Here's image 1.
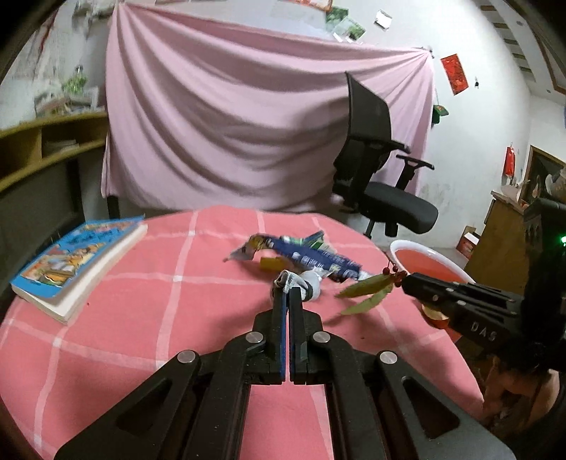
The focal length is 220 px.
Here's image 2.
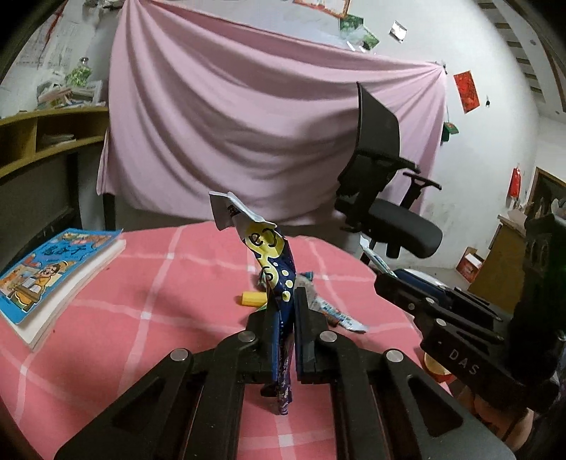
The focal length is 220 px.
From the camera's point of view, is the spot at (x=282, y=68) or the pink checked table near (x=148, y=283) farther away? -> The spot at (x=282, y=68), I'd say.
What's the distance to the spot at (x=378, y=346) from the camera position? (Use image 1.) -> It's roughly 17 cm from the lens.
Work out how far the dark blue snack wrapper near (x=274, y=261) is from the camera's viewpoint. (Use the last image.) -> 10 cm from the camera.
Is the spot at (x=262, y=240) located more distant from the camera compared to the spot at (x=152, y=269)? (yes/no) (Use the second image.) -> no
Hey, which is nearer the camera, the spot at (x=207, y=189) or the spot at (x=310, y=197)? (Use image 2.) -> The spot at (x=207, y=189) is in front.
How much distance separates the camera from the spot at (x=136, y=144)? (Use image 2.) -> I'd estimate 70 cm.
